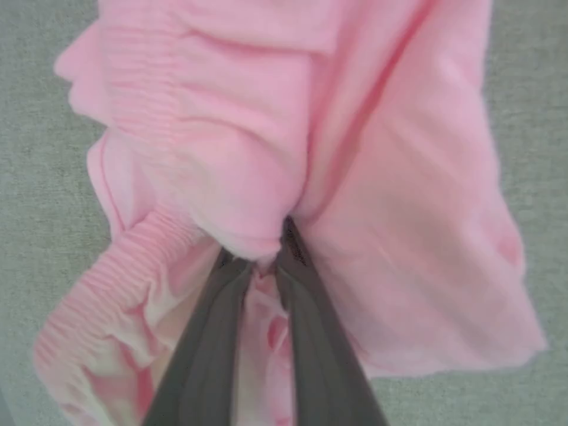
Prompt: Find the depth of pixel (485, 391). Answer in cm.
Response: Around 12.4 centimeters.

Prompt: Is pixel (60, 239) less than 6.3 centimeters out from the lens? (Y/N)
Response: N

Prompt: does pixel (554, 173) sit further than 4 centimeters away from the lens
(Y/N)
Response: Y

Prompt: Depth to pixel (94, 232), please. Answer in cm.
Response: Roughly 12.6 centimeters.

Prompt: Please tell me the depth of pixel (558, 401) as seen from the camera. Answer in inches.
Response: It's about 4.9 inches away.

